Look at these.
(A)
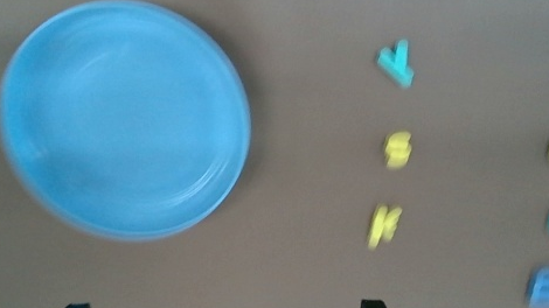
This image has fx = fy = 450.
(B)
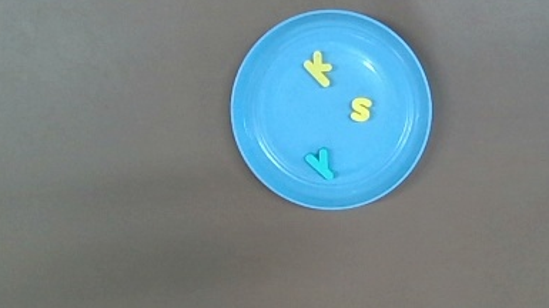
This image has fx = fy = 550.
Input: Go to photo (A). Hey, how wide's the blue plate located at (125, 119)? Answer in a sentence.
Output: To fit around the blue plate located at (125, 119), the fingers should spread 198 millimeters.
